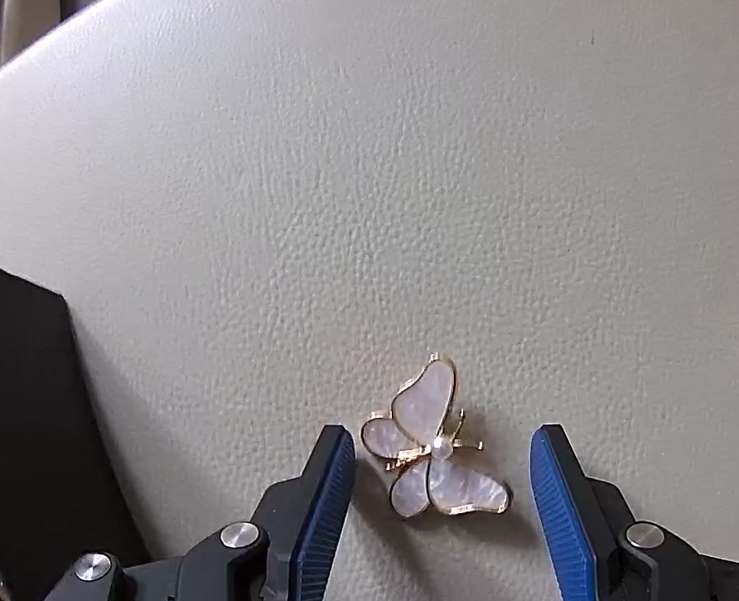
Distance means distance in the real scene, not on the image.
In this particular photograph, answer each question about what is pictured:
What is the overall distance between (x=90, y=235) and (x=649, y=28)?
19.8 cm

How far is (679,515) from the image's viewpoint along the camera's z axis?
109mm

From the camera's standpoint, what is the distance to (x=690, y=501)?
110 millimetres

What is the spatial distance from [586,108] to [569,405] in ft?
0.290

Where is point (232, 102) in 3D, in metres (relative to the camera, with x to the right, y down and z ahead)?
(-0.044, -0.061, 0.147)

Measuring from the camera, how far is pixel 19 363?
103mm

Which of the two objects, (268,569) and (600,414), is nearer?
(268,569)

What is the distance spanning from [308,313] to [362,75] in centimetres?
7.4

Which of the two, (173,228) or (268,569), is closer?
(268,569)

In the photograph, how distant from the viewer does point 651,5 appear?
14.2 cm

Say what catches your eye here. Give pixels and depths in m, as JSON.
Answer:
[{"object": "butterfly brooch", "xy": [436, 463], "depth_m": 0.118}, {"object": "table", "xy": [477, 103], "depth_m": 0.140}]

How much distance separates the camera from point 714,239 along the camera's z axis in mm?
124

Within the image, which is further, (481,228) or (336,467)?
(481,228)

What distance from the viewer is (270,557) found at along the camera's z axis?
0.074m

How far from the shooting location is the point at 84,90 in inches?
6.13

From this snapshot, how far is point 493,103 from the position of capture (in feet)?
0.457

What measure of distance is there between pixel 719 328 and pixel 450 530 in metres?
0.093

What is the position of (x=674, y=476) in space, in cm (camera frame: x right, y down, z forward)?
(8.0, 4.7, 11.2)
